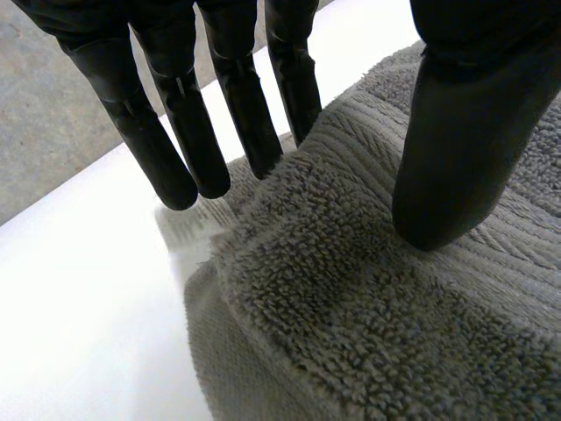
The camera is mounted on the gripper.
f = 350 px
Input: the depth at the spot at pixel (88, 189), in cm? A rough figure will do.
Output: Approximately 40 cm.
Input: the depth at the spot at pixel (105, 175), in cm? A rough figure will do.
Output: Approximately 41 cm.
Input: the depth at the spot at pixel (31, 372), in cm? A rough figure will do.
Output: Approximately 19 cm.
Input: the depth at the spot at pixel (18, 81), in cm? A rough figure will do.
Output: Approximately 41 cm.
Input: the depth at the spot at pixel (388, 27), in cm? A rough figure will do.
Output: Approximately 36 cm.
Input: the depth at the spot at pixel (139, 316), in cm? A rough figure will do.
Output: Approximately 19 cm.
